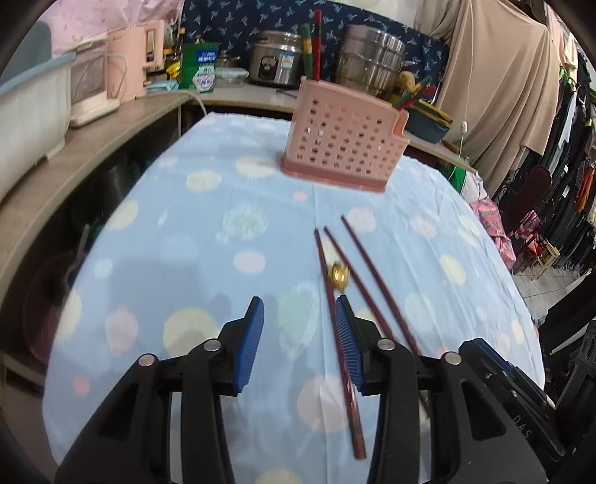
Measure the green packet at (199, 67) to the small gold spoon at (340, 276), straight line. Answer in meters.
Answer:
0.722
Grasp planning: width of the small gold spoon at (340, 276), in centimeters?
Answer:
2.3
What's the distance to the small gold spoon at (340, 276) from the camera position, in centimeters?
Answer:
21.4
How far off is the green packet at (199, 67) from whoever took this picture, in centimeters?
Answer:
50.2
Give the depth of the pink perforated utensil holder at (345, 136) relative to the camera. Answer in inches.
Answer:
11.5
